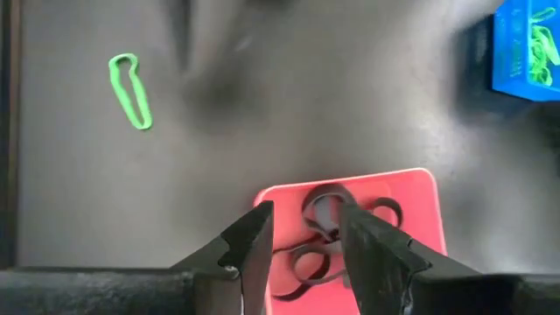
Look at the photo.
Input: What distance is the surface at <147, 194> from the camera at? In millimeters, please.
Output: From the lens, the surface at <147, 194> is about 279 millimetres away.
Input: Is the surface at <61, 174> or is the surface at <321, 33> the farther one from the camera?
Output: Seen from the camera, of the surface at <61, 174> and the surface at <321, 33> the further one is the surface at <321, 33>.
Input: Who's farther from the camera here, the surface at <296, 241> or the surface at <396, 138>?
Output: As for the surface at <296, 241> and the surface at <396, 138>, the farther away is the surface at <396, 138>.
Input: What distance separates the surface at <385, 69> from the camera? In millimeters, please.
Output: The estimated depth of the surface at <385, 69> from the camera is 362 millimetres.
